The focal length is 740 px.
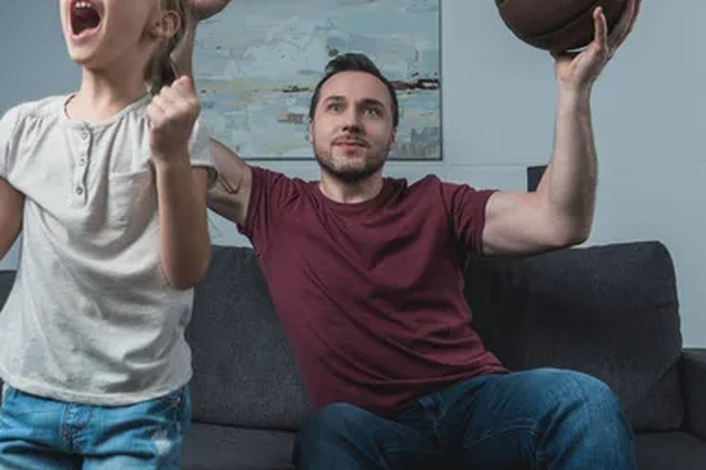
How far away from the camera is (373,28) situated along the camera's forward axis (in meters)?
2.25

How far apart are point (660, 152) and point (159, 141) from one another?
1.79 m

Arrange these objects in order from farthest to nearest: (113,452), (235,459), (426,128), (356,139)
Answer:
(426,128) → (356,139) → (235,459) → (113,452)

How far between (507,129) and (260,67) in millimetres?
771

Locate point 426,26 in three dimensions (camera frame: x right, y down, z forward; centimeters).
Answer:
(22, -63, 224)

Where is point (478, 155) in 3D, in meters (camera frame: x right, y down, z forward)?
(0.37, -0.24, 2.23)

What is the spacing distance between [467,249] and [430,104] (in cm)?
72

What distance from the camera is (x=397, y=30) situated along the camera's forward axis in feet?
7.36

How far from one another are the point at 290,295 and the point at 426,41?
108cm

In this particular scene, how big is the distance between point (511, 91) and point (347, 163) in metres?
0.82

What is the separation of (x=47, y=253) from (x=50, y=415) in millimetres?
205

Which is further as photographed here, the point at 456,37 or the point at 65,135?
the point at 456,37

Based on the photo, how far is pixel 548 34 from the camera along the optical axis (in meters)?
1.38

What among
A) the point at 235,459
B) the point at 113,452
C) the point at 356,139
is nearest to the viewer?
the point at 113,452

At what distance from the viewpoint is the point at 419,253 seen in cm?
156

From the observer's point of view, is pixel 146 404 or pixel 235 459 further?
pixel 235 459

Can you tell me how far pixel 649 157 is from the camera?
7.27 ft

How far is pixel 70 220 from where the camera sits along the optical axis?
36.6 inches

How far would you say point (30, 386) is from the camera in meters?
0.92

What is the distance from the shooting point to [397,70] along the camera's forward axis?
2.24 m

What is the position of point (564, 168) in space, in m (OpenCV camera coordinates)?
(0.41, -0.13, 1.46)

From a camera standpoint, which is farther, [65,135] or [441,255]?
[441,255]

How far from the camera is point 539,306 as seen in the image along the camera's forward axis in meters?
1.75
